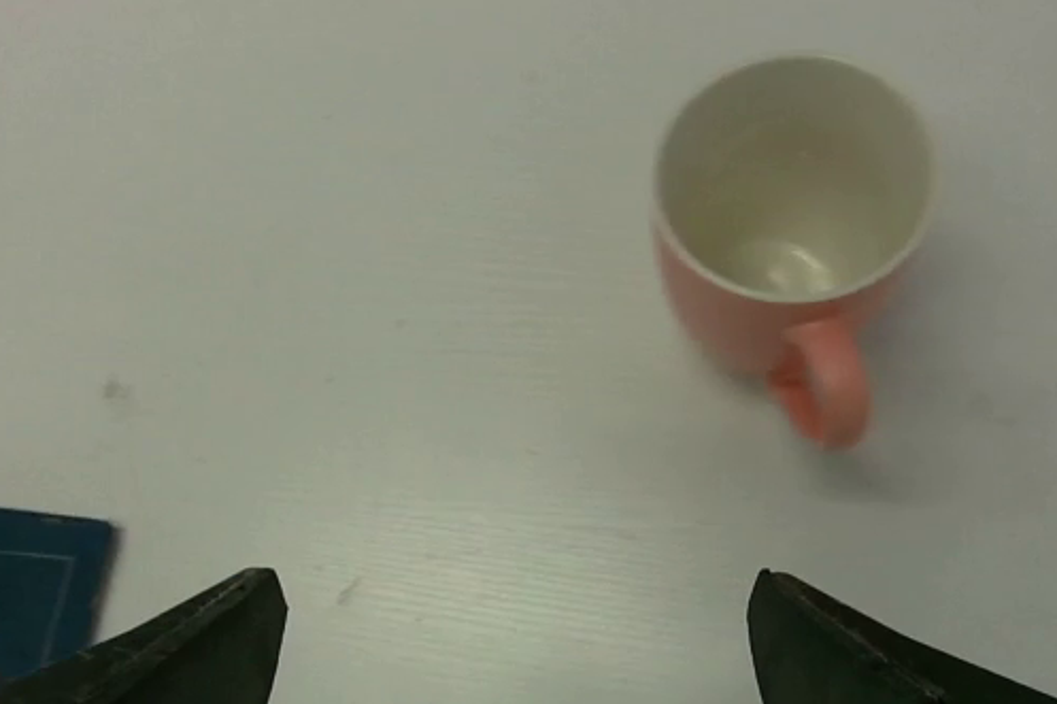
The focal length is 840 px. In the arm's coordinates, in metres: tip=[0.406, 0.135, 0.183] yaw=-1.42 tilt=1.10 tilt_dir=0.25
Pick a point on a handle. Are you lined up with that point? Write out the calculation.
Handle: pixel (821, 388)
Spot straight below the gripper: (604, 633)
Offset right in the image: about 0.073 m
Offset up in the image: about 0.066 m
Image right, in the arm's axes = (cos(yaw), sin(yaw)) = (cos(-1.42), sin(-1.42)) = (0.150, -0.989)
Image up, in the arm's axes = (-sin(yaw), cos(yaw)) = (0.989, 0.150)
Move = offset right * image right + offset up * image up = 0.073 * (0.150, -0.989) + 0.066 * (0.989, 0.150) = (0.076, -0.062) m
New position = tip + move = (0.406, 0.135) + (0.076, -0.062) = (0.482, 0.073) m
Distance to move = sqrt(0.076^2 + (-0.062)^2) = 0.098 m
Lined up (within 0.02 m)? 0.098 >= 0.02, so no
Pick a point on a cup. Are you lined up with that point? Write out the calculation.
Cup: pixel (794, 173)
Spot straight below the gripper: (604, 633)
Offset right in the image: about 0.074 m
Offset up in the image: about 0.145 m
Image right, in the arm's axes = (cos(yaw), sin(yaw)) = (cos(-1.42), sin(-1.42)) = (0.150, -0.989)
Image up, in the arm's axes = (-sin(yaw), cos(yaw)) = (0.989, 0.150)
Move = offset right * image right + offset up * image up = 0.074 * (0.150, -0.989) + 0.145 * (0.989, 0.150) = (0.155, -0.051) m
New position = tip + move = (0.406, 0.135) + (0.155, -0.051) = (0.561, 0.084) m
Distance to move = sqrt(0.155^2 + (-0.051)^2) = 0.163 m
Lined up (within 0.02 m)? 0.163 >= 0.02, so no
